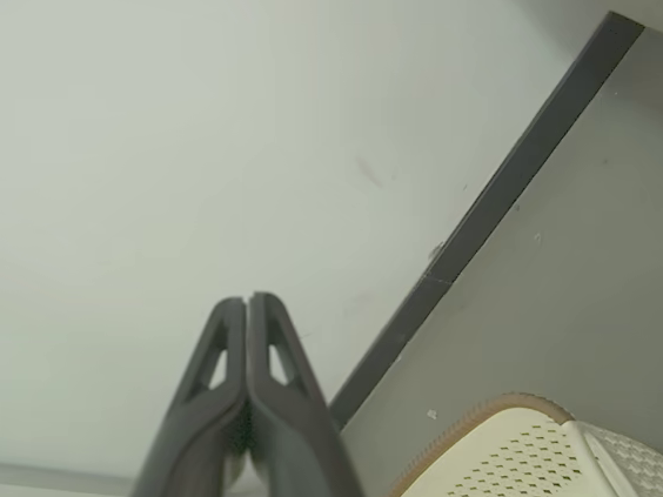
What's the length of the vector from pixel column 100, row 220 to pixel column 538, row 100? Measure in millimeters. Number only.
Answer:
457
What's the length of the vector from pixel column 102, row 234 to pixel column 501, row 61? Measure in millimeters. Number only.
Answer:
425
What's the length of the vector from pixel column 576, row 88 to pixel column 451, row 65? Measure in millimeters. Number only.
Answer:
135
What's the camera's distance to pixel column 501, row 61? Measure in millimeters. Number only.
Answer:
597
